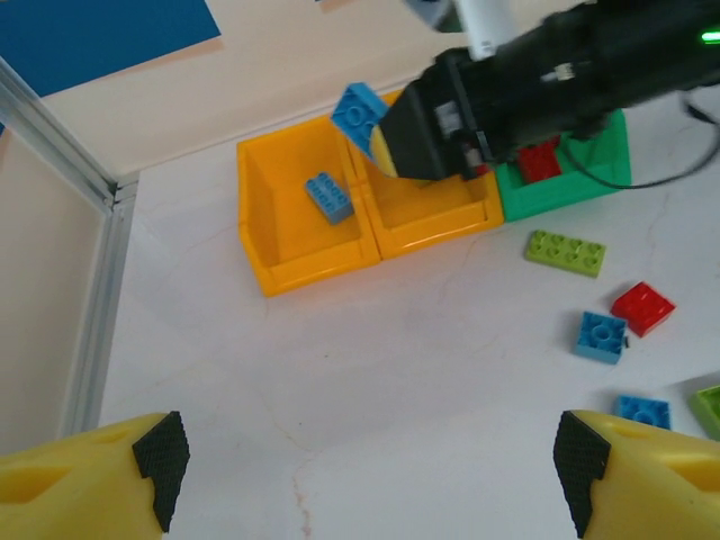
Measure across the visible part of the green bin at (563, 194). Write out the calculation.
Physical size ≈ 12.3 cm
Edge pixels: (502, 202), (628, 145)
Size in pixels = sqrt((628 - 502)^2 + (202 - 145)^2) = 138 px
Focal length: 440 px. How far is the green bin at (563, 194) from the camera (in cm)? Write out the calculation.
Depth = focal length * physical size / size in pixels = 440 * 12.3 / 138 = 39.2 cm
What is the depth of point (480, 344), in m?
0.38
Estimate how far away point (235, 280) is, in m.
0.49
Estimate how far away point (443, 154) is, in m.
0.26
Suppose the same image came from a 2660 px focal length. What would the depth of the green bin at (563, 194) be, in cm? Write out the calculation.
Depth = focal length * physical size / size in pixels = 2660 * 12.3 / 138 = 237.1 cm
